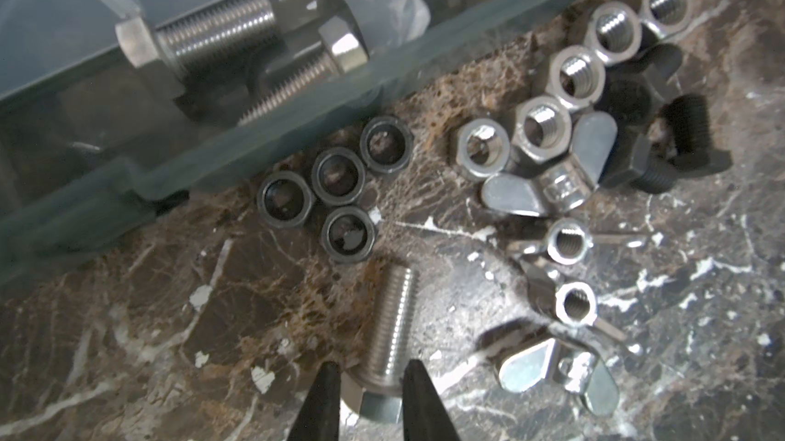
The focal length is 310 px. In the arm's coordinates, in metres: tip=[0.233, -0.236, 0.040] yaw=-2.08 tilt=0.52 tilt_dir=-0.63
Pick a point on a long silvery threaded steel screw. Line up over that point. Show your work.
Long silvery threaded steel screw: at (389, 324)
Going straight down, the gripper lands at: (365, 351)
Gap right in the image ≈ 0.009 m
Gap up in the image ≈ 0.009 m
Image right, in the arm's axes = (cos(yaw), sin(yaw)) = (cos(-2.08), sin(-2.08)) = (-0.487, -0.873)
Image up, in the arm's axes = (-sin(yaw), cos(yaw)) = (0.873, -0.487)
Move = gap right × image right + gap up × image up = 0.009 × (-0.487, -0.873) + 0.009 × (0.873, -0.487) = (0.003, -0.012) m
Target = tip + move = (0.233, -0.236) + (0.003, -0.012) = (0.236, -0.248) m
Distance to move = √(0.003² + (-0.012)²) = 0.012 m
Lined up already (within 0.02 m)? 0.012 < 0.02, so yes
